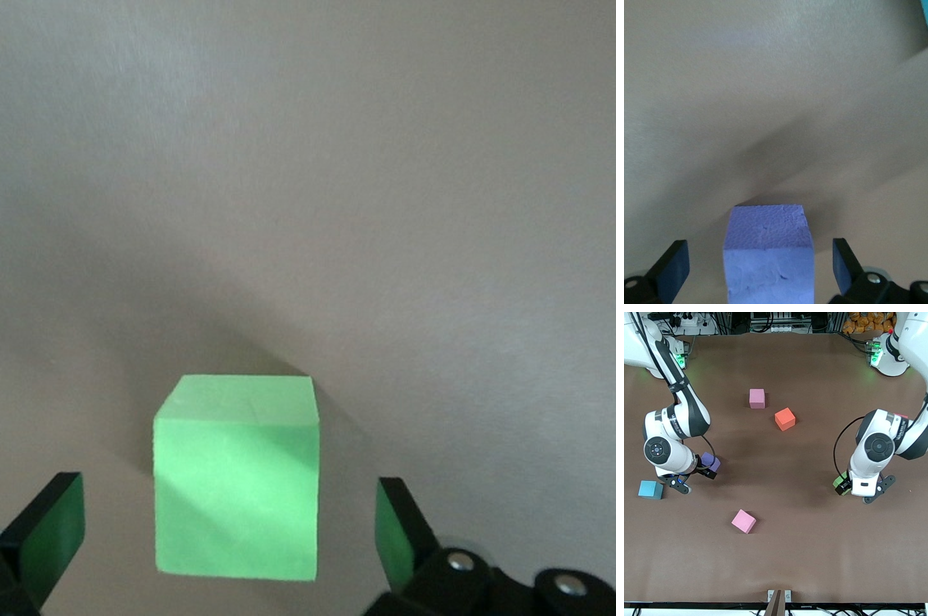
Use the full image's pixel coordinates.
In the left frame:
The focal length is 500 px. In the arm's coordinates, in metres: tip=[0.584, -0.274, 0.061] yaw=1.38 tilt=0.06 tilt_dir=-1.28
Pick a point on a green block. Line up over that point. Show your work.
Green block: pixel (236, 477)
Spot straight below the gripper: (233, 492)
Error right in the picture ≈ 0.002 m
Error up in the picture ≈ 0.004 m
Picture right, in the arm's axes = (cos(yaw), sin(yaw)) = (cos(1.38), sin(1.38)) = (0.190, 0.982)
Picture up, in the arm's axes = (-sin(yaw), cos(yaw)) = (-0.982, 0.190)
Move = error right · picture right + error up · picture up = 0.002 · (0.190, 0.982) + 0.004 · (-0.982, 0.190) = (-0.004, 0.003) m
New position = tip + move = (0.584, -0.274) + (-0.004, 0.003) = (0.580, -0.271) m
Length of the move = √((-0.004)² + 0.003²) = 0.005 m
Lined up to begin with (within 0.02 m)? 0.005 < 0.02, so yes
